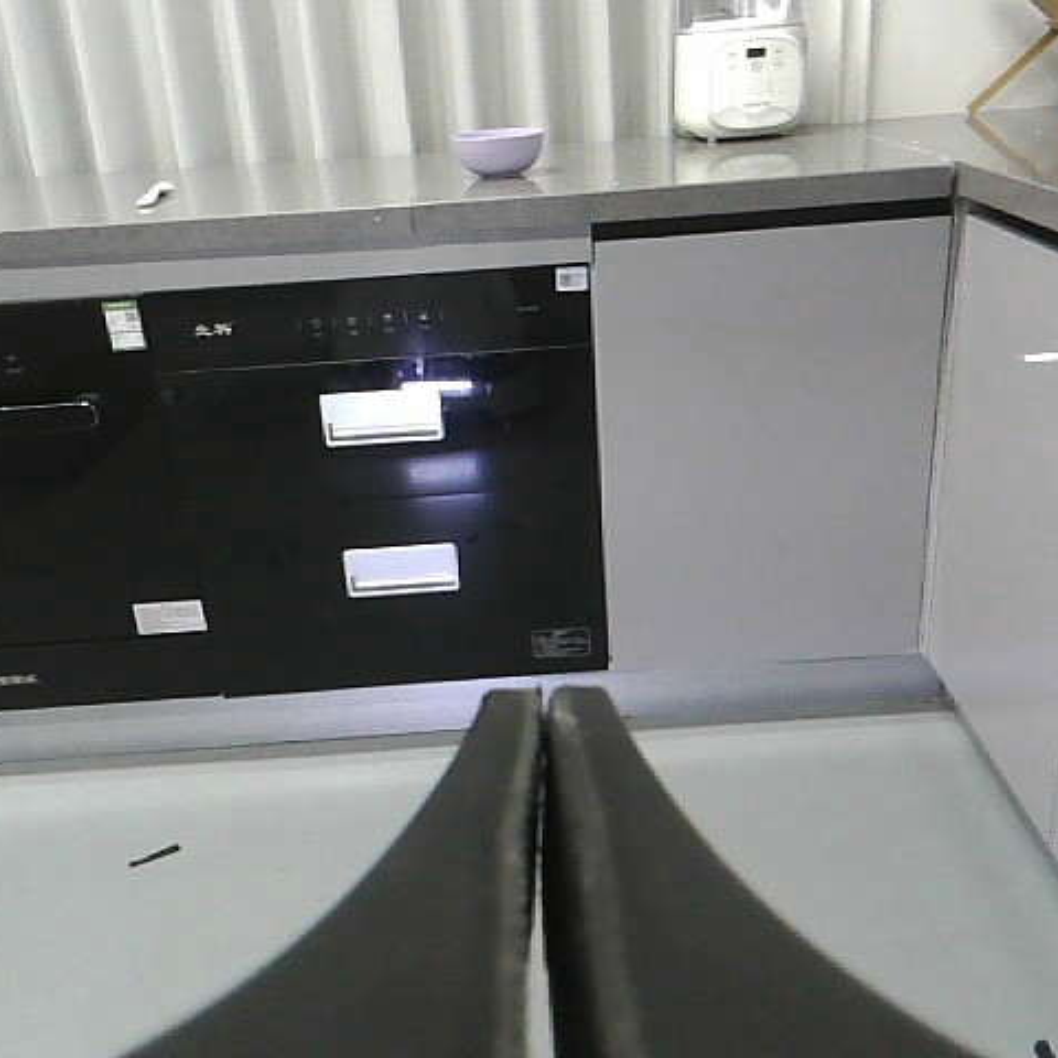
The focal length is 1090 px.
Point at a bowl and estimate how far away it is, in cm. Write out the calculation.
Pixel: (492, 153)
Opposite edges: (457, 153), (538, 153)
Apparent span = 538 - 457 = 81 px
True span ≈ 11.2 cm
Depth = focal length · true span / apparent span = 1090 · 11.2 / 81 = 150.7 cm
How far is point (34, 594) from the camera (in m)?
1.57
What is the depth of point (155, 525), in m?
1.53
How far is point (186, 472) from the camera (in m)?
1.50
